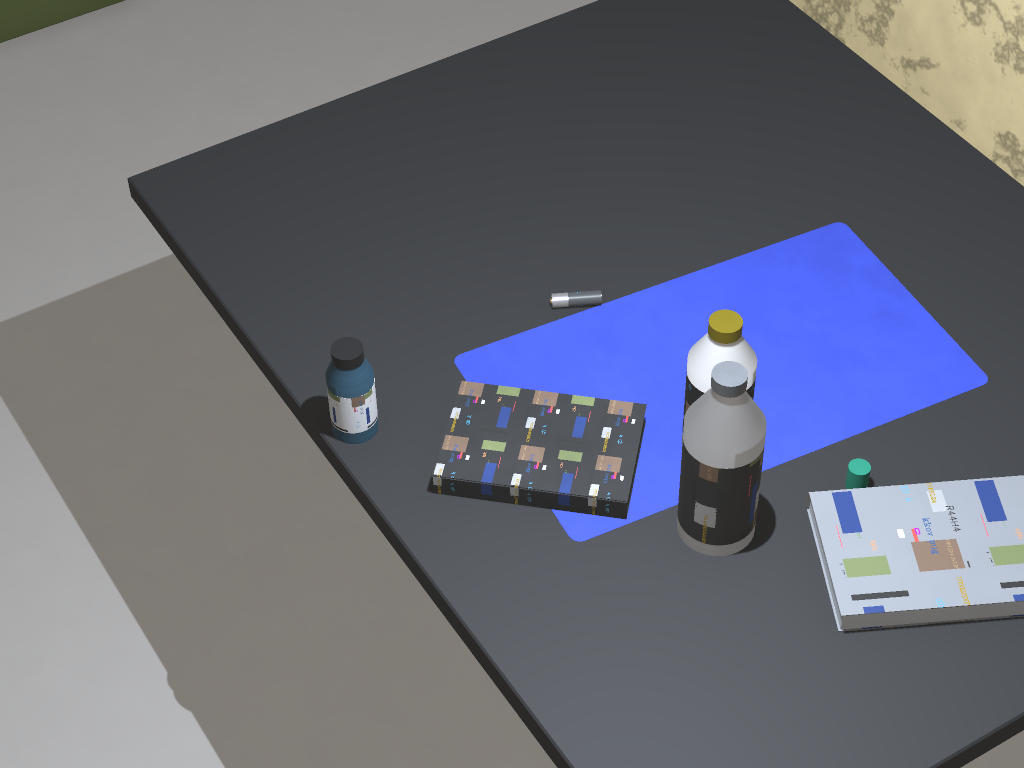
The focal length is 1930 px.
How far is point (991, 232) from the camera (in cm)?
200.2
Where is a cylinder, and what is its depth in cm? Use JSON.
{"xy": [858, 474], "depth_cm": 173.9}
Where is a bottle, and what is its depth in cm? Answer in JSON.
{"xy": [721, 465], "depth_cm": 162.2}
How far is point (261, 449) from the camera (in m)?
2.670
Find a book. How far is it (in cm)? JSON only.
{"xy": [540, 449], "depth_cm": 176.8}
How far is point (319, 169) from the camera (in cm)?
209.1
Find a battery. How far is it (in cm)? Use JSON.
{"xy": [576, 299], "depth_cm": 192.4}
